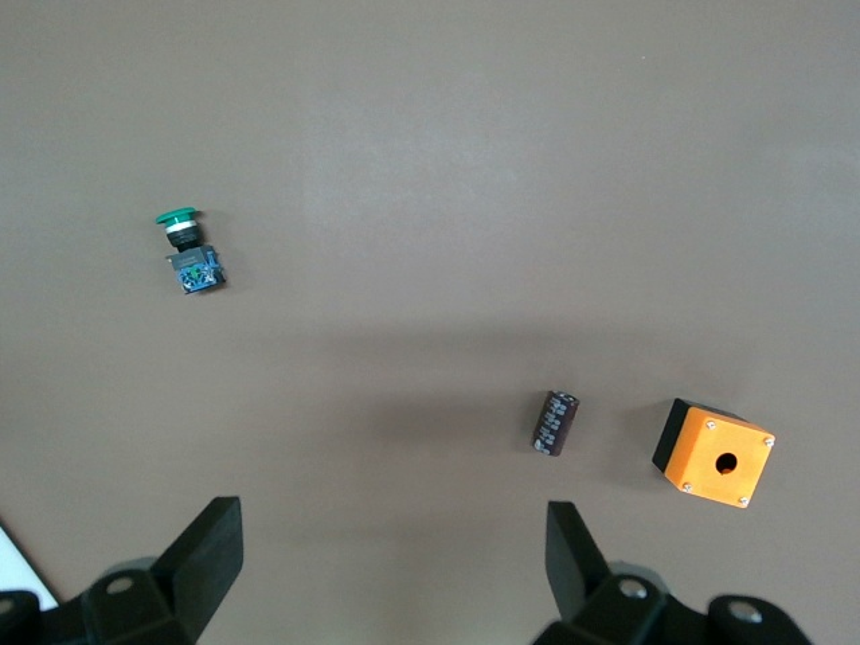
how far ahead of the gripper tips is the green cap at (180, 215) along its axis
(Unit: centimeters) About 34.3 centimeters, forward only.
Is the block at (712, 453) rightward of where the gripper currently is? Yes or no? Yes
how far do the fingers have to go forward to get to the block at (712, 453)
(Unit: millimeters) 319 millimeters more.
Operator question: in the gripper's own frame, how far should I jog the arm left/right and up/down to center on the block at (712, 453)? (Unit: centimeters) The in-plane displacement from the gripper axis to the block at (712, 453) amounts to 28.2 centimeters to the right and 10.2 centimeters down.
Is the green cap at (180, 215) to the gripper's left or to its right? Going by the photo, left.
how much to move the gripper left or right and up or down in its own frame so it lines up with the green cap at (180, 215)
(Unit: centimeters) The gripper should go 22.5 centimeters to the left and 12.4 centimeters up.
